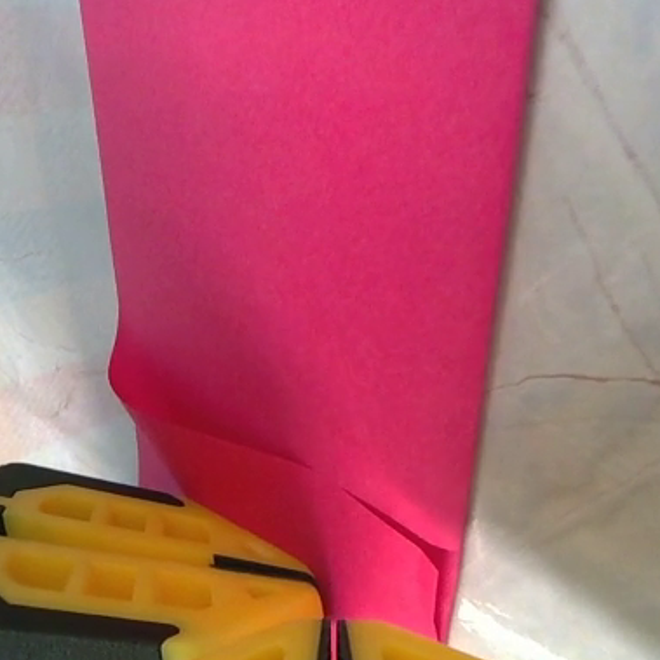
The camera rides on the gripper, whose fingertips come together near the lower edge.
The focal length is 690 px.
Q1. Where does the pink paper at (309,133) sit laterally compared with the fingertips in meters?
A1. left 0.004 metres

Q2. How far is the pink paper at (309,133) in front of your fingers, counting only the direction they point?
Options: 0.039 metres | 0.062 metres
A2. 0.039 metres

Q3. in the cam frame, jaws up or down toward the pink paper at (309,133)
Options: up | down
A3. up

